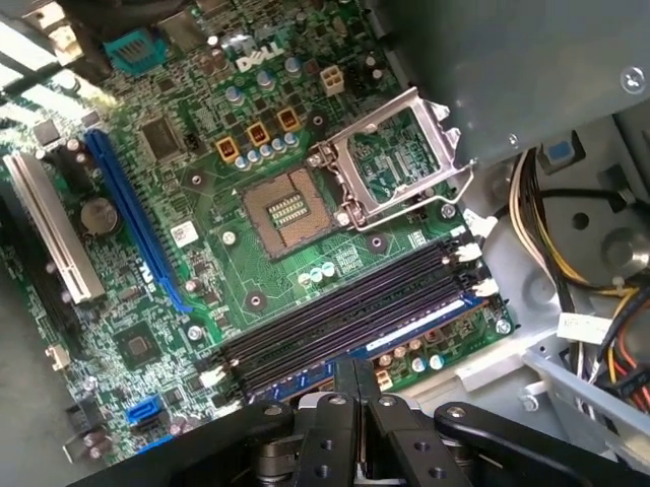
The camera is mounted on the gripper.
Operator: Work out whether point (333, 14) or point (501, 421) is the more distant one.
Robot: Point (333, 14)
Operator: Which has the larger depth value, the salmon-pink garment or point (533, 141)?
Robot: I don't see the salmon-pink garment anywhere in the frame.
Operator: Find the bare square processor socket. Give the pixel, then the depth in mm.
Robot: (289, 211), 222 mm
